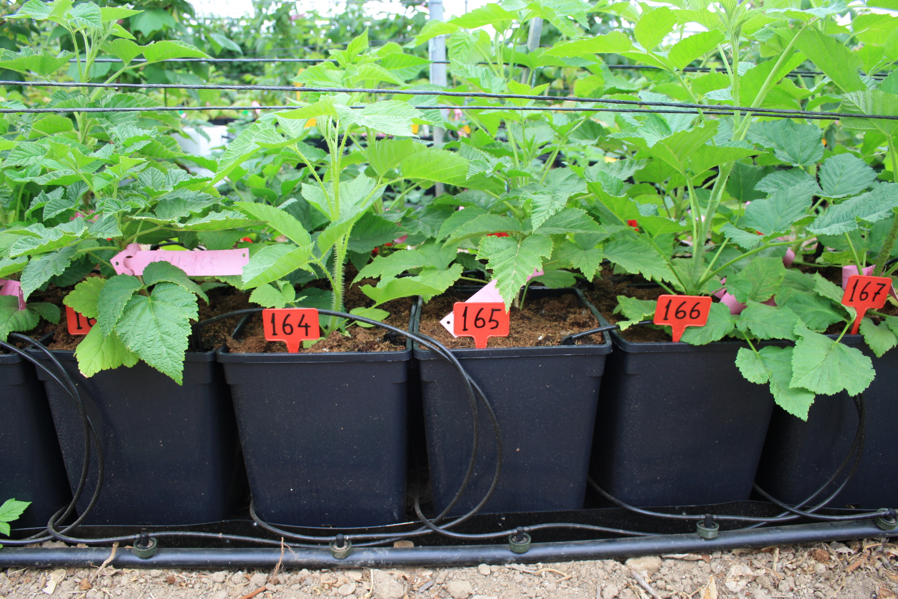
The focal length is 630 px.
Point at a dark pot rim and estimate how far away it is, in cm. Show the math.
Position in the image: (523, 350)
Endpoints: (413, 345), (607, 336)
Apparent span = √((607 − 413)² + (345 − 336)²) = 194 px
Actual span ≈ 19.9 cm
Distance from the camera = focal length × actual span ÷ apparent span = 630 × 19.9 ÷ 194 = 64.6 cm
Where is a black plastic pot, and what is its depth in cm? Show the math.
Position in the image: (524, 418)
Endpoints: (436, 508), (597, 312)
Apparent span = √((597 − 436)² + (508 − 312)²) = 254 px
Actual span ≈ 27.3 cm
Distance from the camera = focal length × actual span ÷ apparent span = 630 × 27.3 ÷ 254 = 67.7 cm
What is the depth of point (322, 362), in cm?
64.0
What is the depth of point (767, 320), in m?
0.64
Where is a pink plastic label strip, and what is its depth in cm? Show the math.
Position in the image: (182, 261)
Endpoints: (112, 259), (249, 261)
Apparent span = √((249 − 112)² + (261 − 259)²) = 137 px
Actual span ≈ 14.4 cm
Distance from the camera = focal length × actual span ÷ apparent span = 630 × 14.4 ÷ 137 = 66.2 cm
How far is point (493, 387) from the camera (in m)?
0.66
